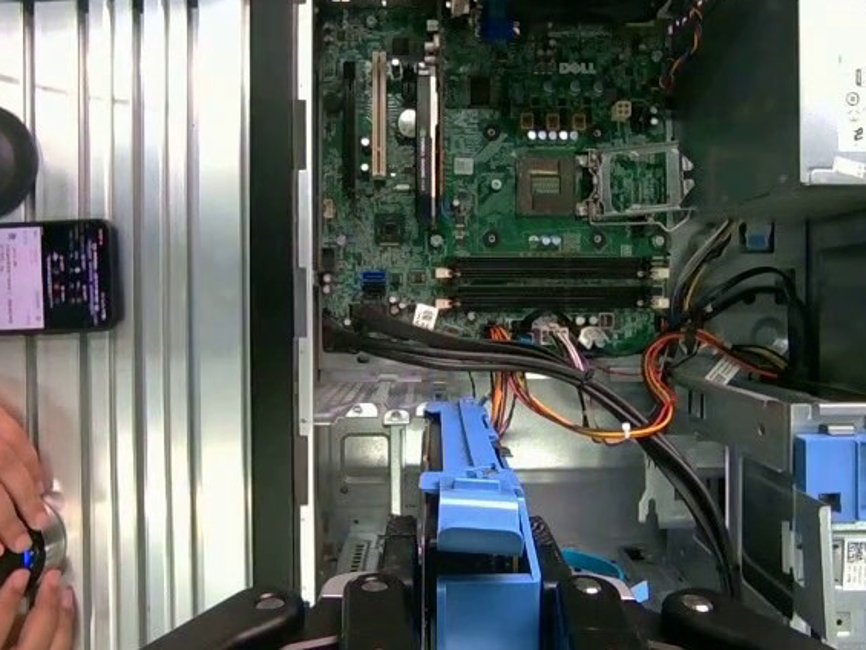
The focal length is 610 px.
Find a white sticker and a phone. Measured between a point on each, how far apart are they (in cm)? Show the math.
White sticker: pixel (857, 563), depth: about 28.4 cm
Phone: pixel (29, 276), depth: about 42.6 cm
Gap in the image plane: about 50.8 cm
Depth gap = 42.6 - 28.4 = 14.2 cm
Total distance = sqrt(gap in the image plane^2 + depth gap^2) = sqrt(50.8^2 + 14.2^2) = 52.7 cm
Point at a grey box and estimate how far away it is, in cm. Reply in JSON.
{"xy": [799, 95], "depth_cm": 28.9}
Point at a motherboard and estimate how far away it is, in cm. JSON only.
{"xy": [500, 184], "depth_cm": 42.5}
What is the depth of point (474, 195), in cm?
42.8
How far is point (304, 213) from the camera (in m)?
0.275
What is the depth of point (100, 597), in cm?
44.1
